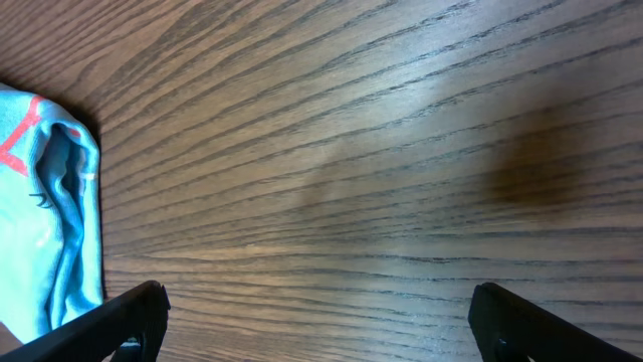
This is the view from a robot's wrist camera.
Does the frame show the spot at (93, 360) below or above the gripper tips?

Below.

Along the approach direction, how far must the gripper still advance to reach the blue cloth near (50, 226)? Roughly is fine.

About 4 inches.

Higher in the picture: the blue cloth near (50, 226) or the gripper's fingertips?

The blue cloth near (50, 226).

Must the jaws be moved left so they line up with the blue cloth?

Yep.

